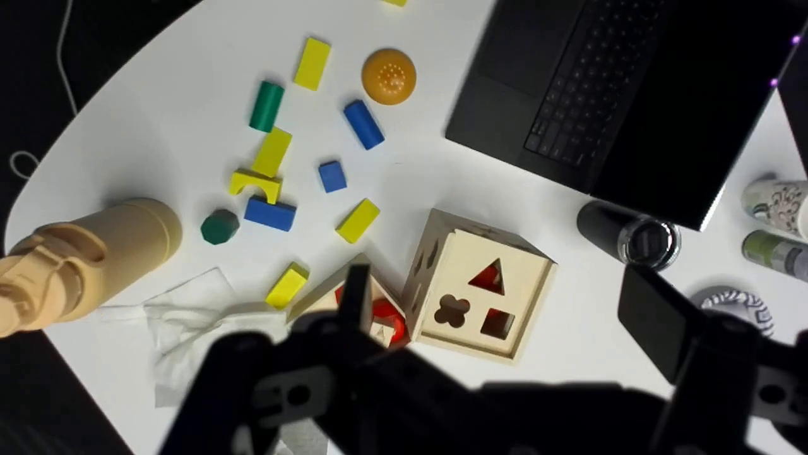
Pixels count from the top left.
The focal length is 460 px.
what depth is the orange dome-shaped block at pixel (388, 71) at It's 601 mm away.
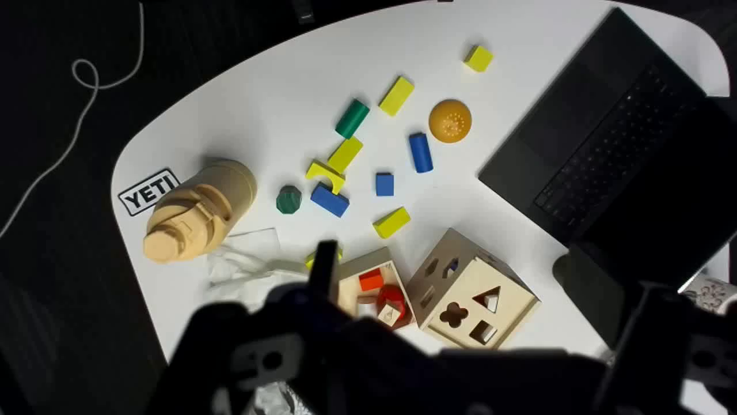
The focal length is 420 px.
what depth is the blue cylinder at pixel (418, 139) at It's 688 mm away.
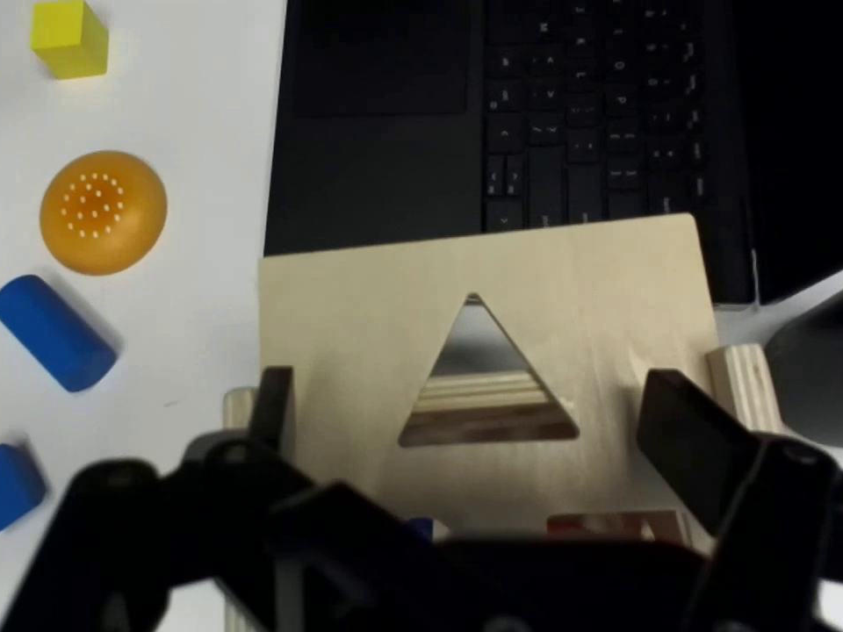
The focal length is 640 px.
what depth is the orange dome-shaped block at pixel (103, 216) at It's 338 mm away.
